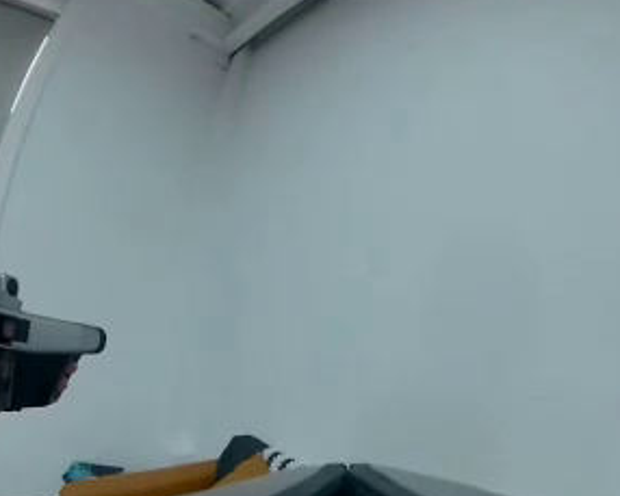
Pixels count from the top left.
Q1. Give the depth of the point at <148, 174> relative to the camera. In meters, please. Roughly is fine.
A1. I'd say 1.72 meters.

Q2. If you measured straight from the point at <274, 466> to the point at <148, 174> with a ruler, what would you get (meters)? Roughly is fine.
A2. Approximately 1.56 meters.

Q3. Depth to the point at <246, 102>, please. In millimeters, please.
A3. It's 1922 millimeters away.

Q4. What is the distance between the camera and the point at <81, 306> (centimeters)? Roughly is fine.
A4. Roughly 141 centimeters.

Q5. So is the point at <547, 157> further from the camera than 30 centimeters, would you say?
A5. yes

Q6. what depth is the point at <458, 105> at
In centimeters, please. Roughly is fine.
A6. That's 89 centimeters.

